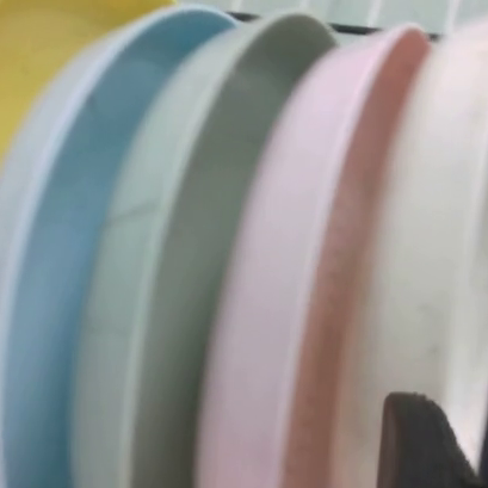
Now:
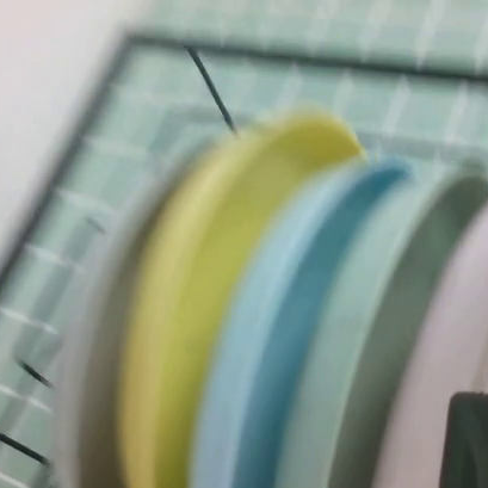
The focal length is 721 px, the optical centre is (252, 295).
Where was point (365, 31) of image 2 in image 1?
out of view
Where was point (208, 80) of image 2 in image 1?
out of view
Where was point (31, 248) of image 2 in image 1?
out of view
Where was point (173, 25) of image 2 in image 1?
out of view
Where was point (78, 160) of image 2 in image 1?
out of view
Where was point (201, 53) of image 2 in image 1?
out of view
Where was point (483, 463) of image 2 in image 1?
on the gripper
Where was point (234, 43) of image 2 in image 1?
out of view
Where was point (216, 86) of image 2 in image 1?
out of view
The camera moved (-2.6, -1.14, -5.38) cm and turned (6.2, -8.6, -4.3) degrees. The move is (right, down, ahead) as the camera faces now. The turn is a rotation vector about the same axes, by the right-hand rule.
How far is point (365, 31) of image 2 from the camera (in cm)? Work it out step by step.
In image 1: out of view, so can't triangulate
Depth by eye ≈ 52.7 cm
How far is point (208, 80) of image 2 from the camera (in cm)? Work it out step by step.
In image 1: out of view, so can't triangulate
Depth by eye ≈ 55.7 cm
